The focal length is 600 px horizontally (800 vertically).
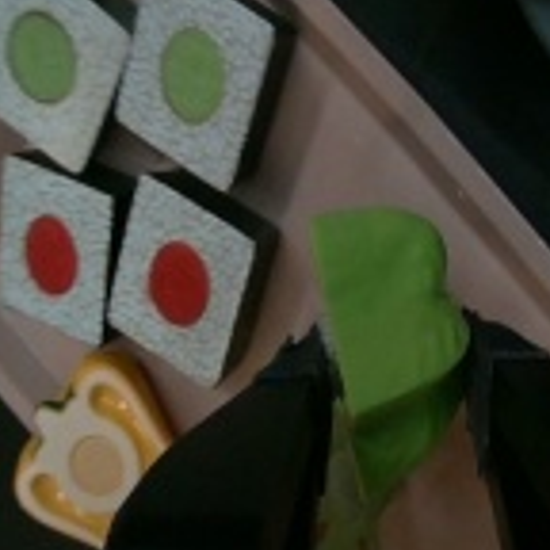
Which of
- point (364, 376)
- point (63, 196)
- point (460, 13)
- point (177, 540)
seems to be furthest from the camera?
point (63, 196)

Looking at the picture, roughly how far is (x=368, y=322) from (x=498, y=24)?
8.9 centimetres

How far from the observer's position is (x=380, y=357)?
0.12 meters

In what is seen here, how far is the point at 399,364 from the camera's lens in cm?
11.6

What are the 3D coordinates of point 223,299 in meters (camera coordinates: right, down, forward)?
(-0.015, 0.006, 0.181)

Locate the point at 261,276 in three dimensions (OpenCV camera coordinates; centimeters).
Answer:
(-0.4, 0.0, 19.0)

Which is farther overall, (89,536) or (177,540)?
(89,536)

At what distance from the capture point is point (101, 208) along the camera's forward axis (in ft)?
0.62

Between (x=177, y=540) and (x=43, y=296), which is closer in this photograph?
(x=177, y=540)

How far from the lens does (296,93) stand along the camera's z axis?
0.19 meters

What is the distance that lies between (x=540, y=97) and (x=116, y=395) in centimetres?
14.9

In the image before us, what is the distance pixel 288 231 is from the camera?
0.20 meters

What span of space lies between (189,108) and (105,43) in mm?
29

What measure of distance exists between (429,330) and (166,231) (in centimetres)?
9.3

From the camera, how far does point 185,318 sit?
0.19 m

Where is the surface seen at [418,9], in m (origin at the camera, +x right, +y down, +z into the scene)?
(0.042, -0.059, 0.172)

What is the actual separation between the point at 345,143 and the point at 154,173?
2.28 inches

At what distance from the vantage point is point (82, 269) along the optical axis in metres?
0.20

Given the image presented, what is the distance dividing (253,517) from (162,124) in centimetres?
12.1

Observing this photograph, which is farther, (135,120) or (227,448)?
(135,120)

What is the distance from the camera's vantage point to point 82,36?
0.18m

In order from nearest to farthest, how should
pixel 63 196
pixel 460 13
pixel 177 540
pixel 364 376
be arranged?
pixel 177 540, pixel 364 376, pixel 460 13, pixel 63 196

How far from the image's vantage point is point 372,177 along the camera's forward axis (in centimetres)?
18.3
